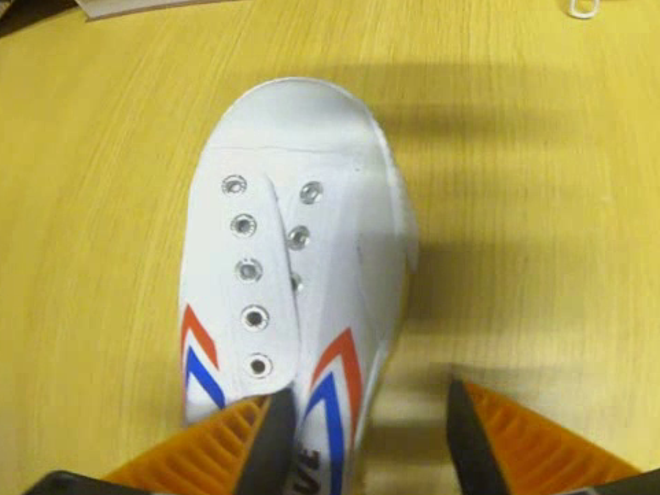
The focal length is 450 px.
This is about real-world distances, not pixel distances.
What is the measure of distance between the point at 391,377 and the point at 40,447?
22.7 cm

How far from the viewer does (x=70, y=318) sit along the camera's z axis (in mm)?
226

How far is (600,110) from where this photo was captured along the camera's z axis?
0.623 ft

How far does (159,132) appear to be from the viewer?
0.803 feet

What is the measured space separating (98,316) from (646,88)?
13.10 inches

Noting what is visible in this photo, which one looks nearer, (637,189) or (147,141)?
(637,189)

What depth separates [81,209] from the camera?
24.4cm

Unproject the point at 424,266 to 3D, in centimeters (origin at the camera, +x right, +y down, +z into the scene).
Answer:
(4.1, 1.0, 19.2)

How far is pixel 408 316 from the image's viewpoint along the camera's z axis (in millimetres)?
188

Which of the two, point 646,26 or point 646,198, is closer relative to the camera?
point 646,198

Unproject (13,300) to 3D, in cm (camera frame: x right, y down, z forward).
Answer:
(-20.9, 4.4, 24.1)

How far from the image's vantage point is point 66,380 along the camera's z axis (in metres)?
0.217

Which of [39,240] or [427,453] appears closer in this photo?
[427,453]

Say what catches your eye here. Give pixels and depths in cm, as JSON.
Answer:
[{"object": "wooden desk", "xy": [583, 252], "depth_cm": 17.6}]

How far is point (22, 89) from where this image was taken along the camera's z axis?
301 mm

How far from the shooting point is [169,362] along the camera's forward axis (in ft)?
0.678

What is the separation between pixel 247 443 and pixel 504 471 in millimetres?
68

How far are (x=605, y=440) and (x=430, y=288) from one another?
11.5 cm
